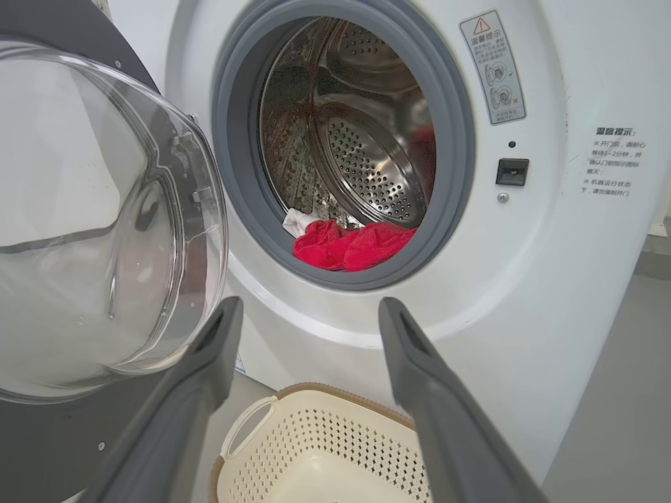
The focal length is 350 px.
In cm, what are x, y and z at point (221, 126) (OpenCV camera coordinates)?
(-14.1, -15.5, 40.8)

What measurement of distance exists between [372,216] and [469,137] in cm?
41.9

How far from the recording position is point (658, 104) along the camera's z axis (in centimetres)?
21.0

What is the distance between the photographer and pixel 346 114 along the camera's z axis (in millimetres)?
639

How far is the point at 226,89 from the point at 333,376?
0.40 metres

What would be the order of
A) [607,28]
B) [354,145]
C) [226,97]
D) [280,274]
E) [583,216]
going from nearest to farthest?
[607,28]
[583,216]
[226,97]
[280,274]
[354,145]

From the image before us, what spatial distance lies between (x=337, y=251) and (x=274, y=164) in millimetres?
185

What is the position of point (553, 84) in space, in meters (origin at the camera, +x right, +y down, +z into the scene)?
(0.142, -0.110, 0.235)

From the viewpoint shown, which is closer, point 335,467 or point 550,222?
point 550,222

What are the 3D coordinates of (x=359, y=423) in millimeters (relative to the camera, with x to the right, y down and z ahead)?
(31, 230, 463)

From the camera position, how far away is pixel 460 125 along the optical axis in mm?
281

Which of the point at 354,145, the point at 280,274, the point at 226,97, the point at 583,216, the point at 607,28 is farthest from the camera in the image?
the point at 354,145

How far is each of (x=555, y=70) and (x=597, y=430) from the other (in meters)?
0.54

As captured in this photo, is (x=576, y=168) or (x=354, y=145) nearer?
(x=576, y=168)

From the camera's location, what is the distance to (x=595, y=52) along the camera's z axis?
0.21 metres

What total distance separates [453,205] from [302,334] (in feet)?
0.91

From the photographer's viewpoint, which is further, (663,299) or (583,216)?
(663,299)

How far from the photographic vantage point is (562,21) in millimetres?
213

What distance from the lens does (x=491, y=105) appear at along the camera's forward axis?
26.7cm

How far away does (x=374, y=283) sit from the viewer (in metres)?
0.40

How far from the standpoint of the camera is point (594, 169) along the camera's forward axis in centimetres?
24.0

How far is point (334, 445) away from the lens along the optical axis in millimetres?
502

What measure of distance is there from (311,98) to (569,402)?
56.6 centimetres
